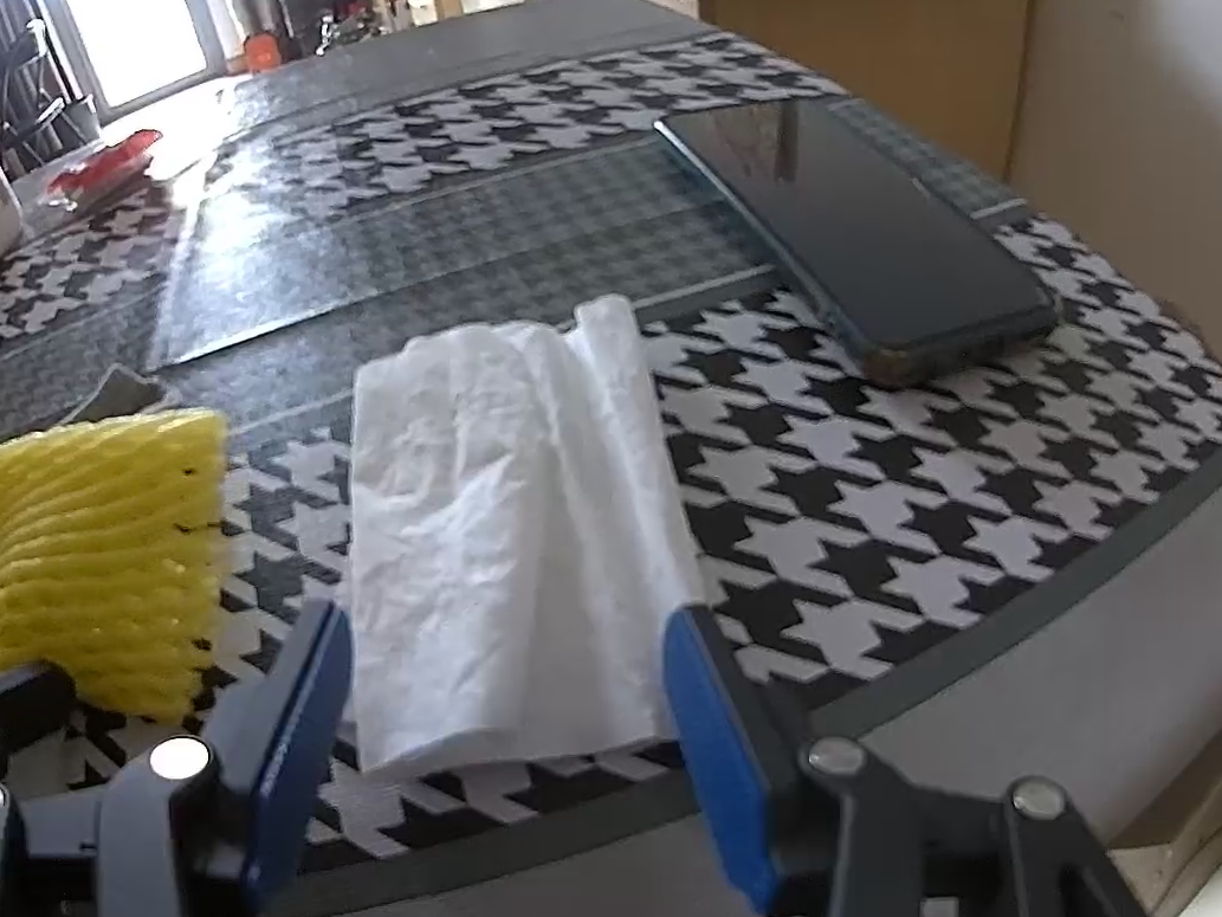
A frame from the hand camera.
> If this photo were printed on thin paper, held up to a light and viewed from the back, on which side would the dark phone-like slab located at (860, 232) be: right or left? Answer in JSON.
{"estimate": "left"}
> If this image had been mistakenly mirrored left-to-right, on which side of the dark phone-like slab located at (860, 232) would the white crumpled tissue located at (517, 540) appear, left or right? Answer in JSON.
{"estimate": "right"}
